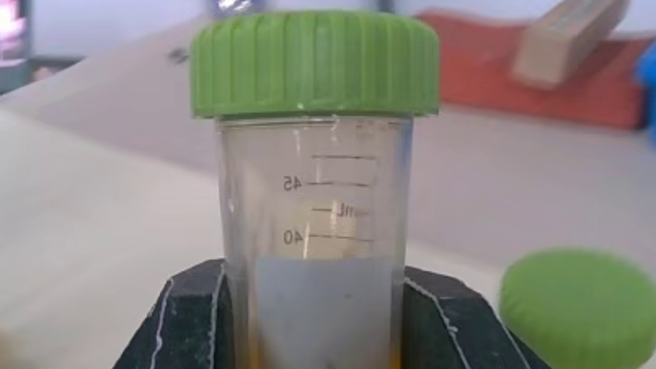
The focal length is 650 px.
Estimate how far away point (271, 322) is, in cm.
8.2
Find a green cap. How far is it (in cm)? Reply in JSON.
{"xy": [299, 61], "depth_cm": 7.4}
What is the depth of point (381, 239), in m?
0.081
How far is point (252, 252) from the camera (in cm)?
8.3
